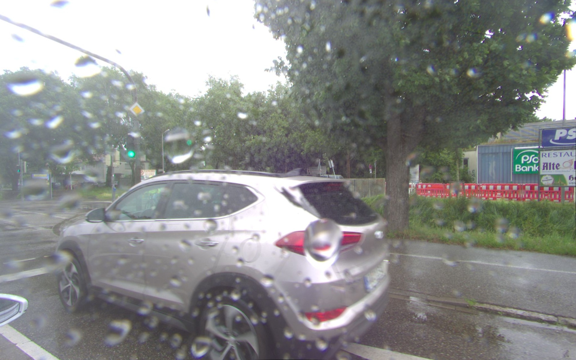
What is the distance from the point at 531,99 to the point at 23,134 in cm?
4517

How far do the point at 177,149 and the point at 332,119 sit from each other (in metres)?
37.9

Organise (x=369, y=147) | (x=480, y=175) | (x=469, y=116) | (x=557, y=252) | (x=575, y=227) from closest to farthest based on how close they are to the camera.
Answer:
(x=557, y=252) → (x=469, y=116) → (x=369, y=147) → (x=575, y=227) → (x=480, y=175)

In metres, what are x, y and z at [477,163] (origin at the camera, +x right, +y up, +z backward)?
(16.82, 1.87, -26.18)

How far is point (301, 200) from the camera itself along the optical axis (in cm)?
218

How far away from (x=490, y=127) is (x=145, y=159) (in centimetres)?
1085

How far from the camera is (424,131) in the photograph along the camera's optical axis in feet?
24.8

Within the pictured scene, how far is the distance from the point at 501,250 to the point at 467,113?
3.08 m

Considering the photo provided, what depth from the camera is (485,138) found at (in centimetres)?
666

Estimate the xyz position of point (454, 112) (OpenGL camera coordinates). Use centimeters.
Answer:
(406, 170, -719)

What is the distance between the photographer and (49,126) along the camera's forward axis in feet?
119

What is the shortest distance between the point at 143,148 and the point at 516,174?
2828 cm

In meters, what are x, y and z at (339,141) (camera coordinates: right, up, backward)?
(1.39, 1.15, -8.03)

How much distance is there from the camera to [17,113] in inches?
1317

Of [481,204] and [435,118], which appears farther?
[481,204]

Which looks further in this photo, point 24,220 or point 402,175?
point 24,220

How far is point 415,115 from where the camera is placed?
7290 mm

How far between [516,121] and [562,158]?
8498 mm

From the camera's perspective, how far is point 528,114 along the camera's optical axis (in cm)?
633

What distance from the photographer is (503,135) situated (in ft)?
24.8

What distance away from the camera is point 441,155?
8079mm

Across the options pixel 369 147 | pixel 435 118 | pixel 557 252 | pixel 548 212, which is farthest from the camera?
pixel 548 212

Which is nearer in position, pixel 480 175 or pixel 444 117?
pixel 444 117
